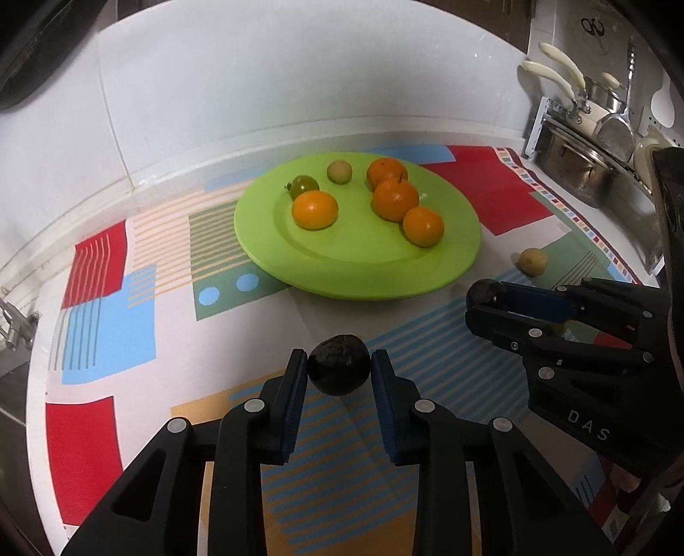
> What's the distance to point x=472, y=116 from the camera position?
33.3 centimetres
> Quick one: depth of point x=212, y=399?
12.8 centimetres
> How far apart are point x=307, y=507 and point x=415, y=496 in real space, point to point?
5.4 centimetres
> What depth would a depth sensor at the camera report for point x=197, y=180?
23.7 centimetres
> how far point x=197, y=180 from point x=301, y=388
25.2 centimetres
> Point x=307, y=507 — depth?
9.5 centimetres
> Work out which of point x=301, y=388 and point x=397, y=208 is closer to the camera.
point x=301, y=388
